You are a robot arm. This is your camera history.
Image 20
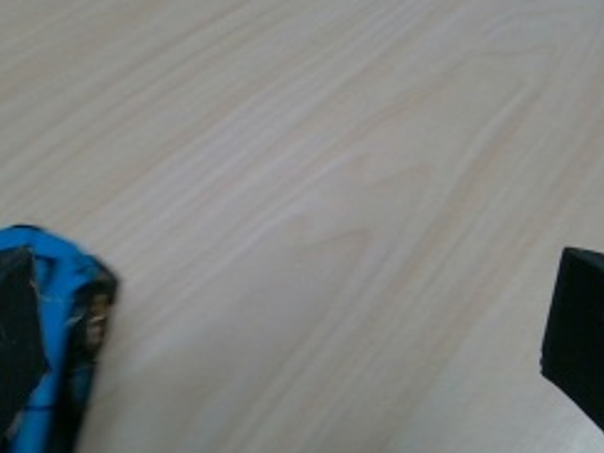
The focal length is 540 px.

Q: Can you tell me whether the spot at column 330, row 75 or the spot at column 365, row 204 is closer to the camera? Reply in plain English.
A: The spot at column 365, row 204 is the nearer one.
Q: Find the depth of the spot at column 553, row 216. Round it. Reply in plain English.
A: 21 centimetres, roughly.
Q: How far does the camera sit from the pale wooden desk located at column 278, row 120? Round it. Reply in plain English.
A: Somewhere near 23 centimetres.
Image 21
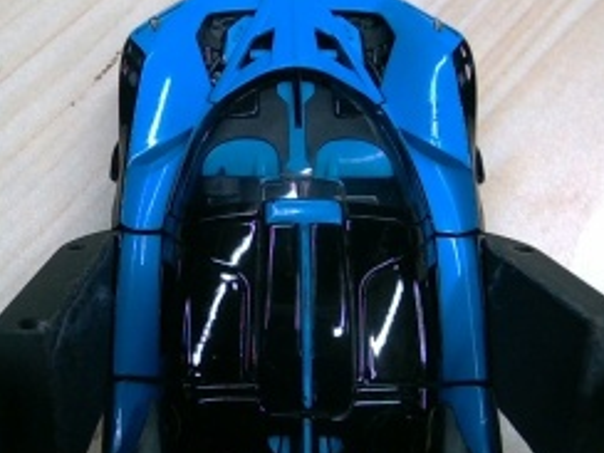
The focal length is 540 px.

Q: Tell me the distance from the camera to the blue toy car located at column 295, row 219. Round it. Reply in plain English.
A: The camera is 8 centimetres from the blue toy car located at column 295, row 219.
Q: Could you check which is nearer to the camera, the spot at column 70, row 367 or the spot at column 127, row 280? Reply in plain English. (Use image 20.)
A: The spot at column 70, row 367 is nearer the lens.
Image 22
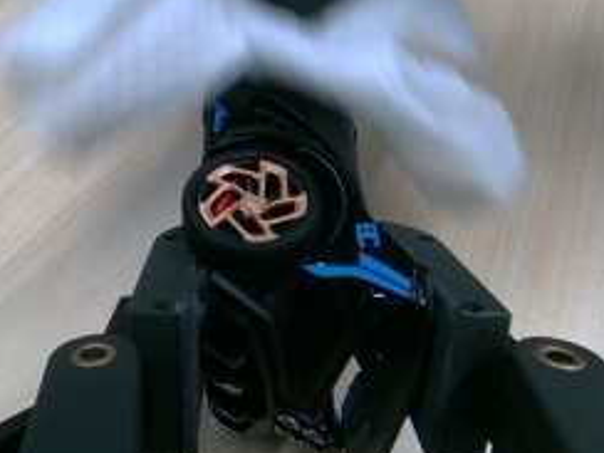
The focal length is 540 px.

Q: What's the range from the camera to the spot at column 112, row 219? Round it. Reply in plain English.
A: Roughly 16 centimetres.
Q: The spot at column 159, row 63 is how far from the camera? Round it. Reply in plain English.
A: 9 centimetres from the camera.
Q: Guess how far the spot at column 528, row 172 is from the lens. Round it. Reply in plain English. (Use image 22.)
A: Somewhere near 19 centimetres.
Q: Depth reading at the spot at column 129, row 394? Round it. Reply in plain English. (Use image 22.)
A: Approximately 6 centimetres.
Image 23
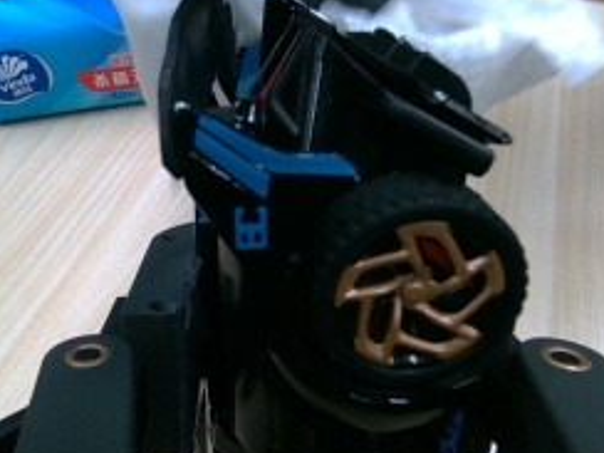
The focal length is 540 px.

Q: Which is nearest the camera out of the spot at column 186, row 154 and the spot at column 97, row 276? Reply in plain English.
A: The spot at column 186, row 154 is closest.
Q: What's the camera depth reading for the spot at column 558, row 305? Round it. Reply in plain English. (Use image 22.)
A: Depth: 16 centimetres.
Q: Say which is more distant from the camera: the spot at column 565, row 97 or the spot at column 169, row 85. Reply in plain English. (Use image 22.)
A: That would be the spot at column 565, row 97.
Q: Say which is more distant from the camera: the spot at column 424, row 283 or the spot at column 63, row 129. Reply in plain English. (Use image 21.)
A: The more distant is the spot at column 63, row 129.
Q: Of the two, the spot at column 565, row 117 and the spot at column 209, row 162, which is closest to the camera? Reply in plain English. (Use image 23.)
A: That's the spot at column 209, row 162.
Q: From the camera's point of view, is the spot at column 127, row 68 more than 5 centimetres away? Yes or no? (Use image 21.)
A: yes
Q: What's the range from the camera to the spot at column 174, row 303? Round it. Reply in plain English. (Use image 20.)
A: About 18 centimetres from the camera.
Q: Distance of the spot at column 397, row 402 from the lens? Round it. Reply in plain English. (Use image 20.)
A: It's roughly 17 centimetres from the lens.
